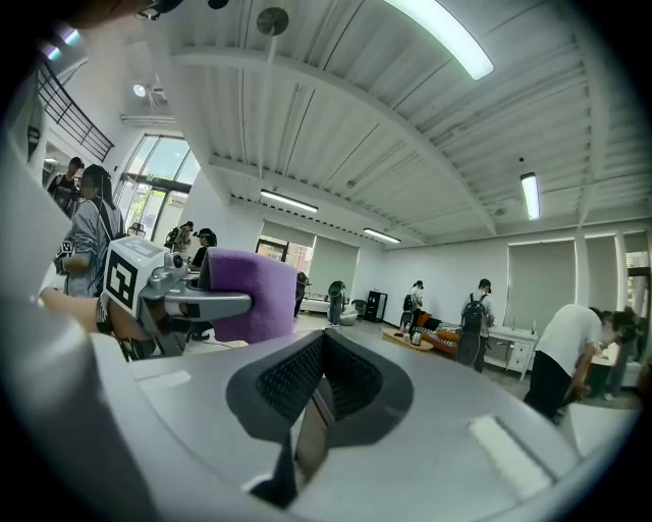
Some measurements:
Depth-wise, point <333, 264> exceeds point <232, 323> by 5.11m.
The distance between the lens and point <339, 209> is 3.74m.
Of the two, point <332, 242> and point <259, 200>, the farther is point <332, 242>.
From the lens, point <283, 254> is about 4.79m away.
